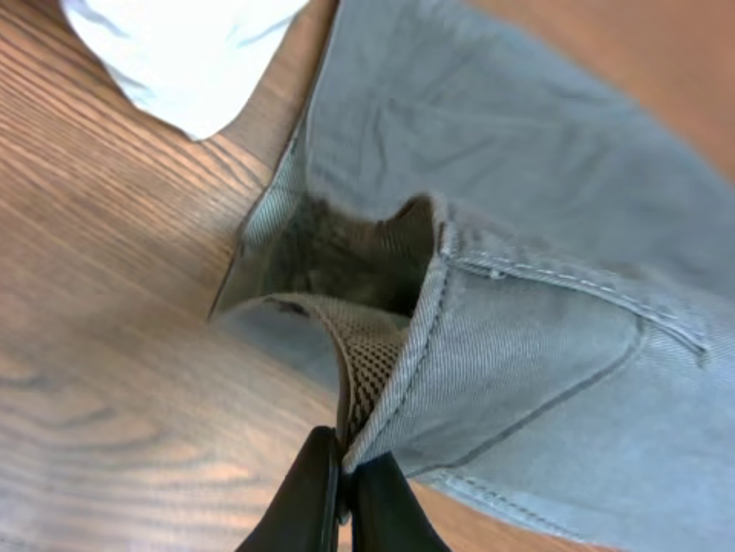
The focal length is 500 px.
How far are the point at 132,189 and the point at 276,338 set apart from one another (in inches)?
4.60

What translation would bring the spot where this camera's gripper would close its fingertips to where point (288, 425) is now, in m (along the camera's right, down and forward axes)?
(-0.043, 0.057, 0.205)

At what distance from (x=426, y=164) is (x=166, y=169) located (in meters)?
0.16

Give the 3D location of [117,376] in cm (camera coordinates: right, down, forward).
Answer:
(-13.8, 5.5, 26.6)

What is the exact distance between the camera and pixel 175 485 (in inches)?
10.91

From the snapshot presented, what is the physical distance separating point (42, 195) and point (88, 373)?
0.319 feet

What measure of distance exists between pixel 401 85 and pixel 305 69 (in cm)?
6.5

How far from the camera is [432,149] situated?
335mm

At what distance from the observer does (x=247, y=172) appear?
0.29 m

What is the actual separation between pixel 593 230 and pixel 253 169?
0.26 m

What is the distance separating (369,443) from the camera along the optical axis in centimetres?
8.4

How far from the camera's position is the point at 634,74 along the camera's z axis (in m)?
0.40

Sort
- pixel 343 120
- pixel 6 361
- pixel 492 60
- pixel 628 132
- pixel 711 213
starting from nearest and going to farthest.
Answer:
pixel 6 361 → pixel 343 120 → pixel 492 60 → pixel 628 132 → pixel 711 213

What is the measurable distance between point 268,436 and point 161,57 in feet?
0.69

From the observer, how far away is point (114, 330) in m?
0.27

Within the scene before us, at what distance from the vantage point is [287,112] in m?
0.30

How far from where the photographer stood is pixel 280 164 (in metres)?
0.30

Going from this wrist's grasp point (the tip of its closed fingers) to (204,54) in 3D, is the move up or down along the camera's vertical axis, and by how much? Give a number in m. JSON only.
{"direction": "up", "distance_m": 0.140}

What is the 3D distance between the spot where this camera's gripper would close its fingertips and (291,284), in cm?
21.0

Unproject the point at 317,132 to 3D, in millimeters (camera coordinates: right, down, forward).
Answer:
(-31, -88, 304)

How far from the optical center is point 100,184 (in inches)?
10.33

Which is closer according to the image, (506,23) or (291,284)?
(291,284)

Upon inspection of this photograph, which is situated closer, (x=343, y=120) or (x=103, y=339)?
(x=103, y=339)

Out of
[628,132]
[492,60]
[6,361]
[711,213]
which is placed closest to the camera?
[6,361]

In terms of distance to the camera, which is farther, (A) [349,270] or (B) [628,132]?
(B) [628,132]

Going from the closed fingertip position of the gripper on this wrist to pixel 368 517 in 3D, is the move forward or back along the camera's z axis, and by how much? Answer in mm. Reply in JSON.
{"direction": "back", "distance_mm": 32}

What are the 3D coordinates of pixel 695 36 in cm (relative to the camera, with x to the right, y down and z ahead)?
(27.3, -20.0, 42.2)
